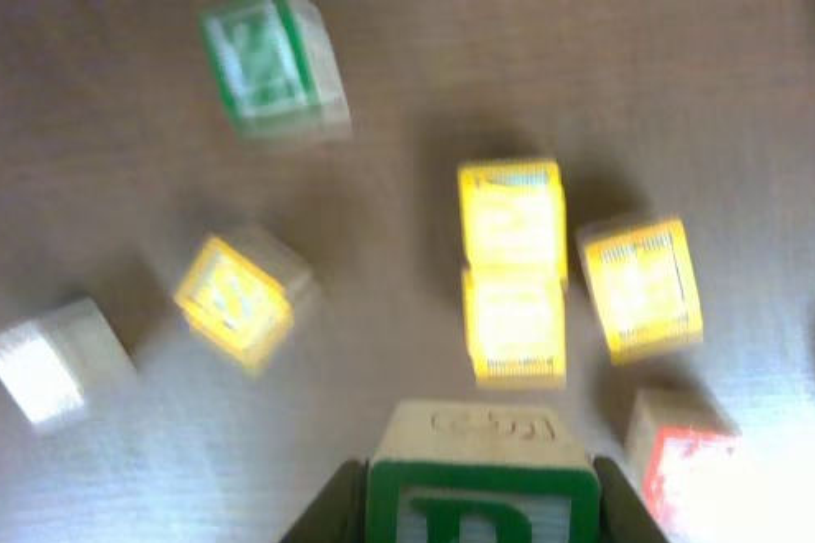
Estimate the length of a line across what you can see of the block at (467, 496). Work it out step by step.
Physical span ≈ 3.1 cm
Opposite edges: (367, 496), (598, 496)
Apparent span = 598 − 367 = 231 px
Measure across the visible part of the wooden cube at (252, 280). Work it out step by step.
Physical span ≈ 4.5 cm
Opposite edges: (208, 337), (281, 243)
Apparent span = √((281 − 208)² + (337 − 243)²) = 119 px
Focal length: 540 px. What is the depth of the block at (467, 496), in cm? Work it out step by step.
Depth = focal length × physical span / apparent span = 540 × 3.1 / 231 = 7.2 cm
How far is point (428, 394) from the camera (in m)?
0.22
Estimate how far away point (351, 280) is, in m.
0.21
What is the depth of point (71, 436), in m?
0.24
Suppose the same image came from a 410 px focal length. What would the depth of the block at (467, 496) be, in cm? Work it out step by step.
Depth = focal length × physical span / apparent span = 410 × 3.1 / 231 = 5.5 cm
